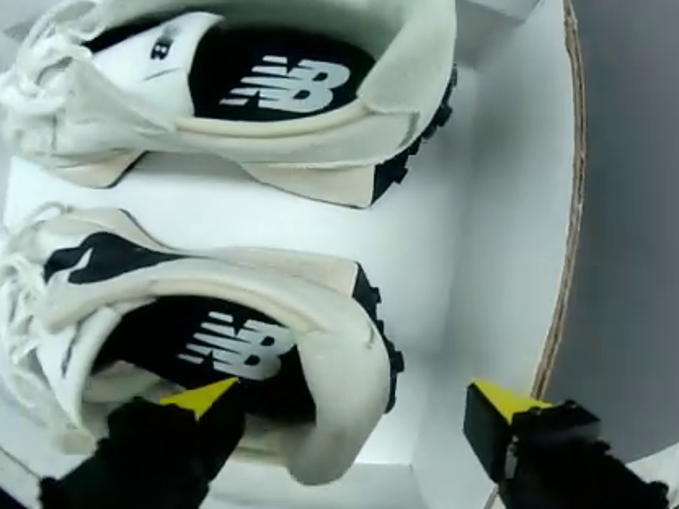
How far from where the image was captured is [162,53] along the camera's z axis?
4.03 inches

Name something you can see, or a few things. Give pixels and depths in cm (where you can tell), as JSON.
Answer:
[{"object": "shoe", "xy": [230, 354]}, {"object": "white shoebox", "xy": [506, 208], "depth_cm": 14.6}]

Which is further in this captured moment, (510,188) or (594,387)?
(594,387)

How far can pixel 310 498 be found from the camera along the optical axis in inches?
6.12

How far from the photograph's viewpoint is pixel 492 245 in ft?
0.511

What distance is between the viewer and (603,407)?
0.695ft

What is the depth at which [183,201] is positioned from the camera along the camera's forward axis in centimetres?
19.1

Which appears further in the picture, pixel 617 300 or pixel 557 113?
pixel 617 300

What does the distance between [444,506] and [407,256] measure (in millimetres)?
143

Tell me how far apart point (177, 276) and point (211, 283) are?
0.014 metres

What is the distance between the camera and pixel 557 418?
0.065 m

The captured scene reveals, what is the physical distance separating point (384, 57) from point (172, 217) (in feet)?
0.513

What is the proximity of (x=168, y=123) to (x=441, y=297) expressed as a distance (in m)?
0.168

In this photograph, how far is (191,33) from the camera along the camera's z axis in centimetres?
10.2

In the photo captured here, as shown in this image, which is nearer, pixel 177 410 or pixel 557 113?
pixel 177 410

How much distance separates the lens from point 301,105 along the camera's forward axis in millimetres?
147

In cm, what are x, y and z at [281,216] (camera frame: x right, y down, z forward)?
(-3.3, -2.2, 19.2)

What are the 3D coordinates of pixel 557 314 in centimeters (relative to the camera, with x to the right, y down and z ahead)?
(7.6, 2.0, 10.2)
